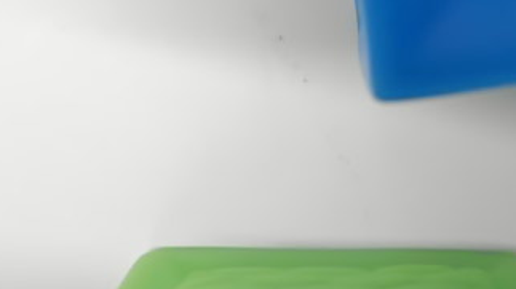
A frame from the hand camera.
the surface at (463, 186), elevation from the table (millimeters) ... 0
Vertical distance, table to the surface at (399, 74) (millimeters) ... 49
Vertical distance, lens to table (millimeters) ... 107
